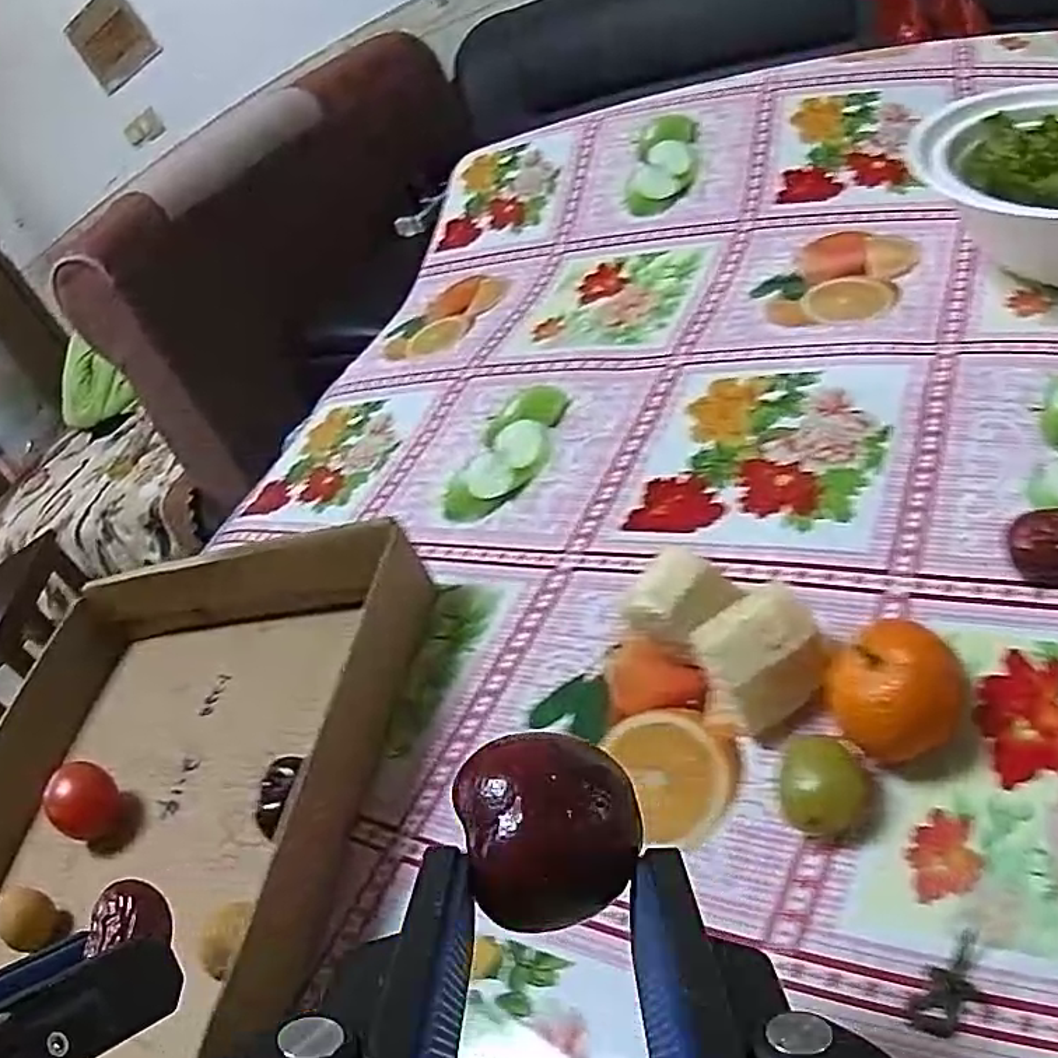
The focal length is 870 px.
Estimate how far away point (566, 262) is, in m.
0.483
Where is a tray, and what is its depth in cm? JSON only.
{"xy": [242, 581], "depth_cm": 35.9}
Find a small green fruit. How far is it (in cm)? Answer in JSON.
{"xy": [820, 787], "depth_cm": 19.9}
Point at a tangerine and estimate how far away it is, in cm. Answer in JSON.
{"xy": [893, 687], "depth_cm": 19.4}
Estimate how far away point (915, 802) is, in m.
0.201
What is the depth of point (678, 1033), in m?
0.080
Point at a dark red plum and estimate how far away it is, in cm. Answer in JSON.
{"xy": [547, 826], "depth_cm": 11.6}
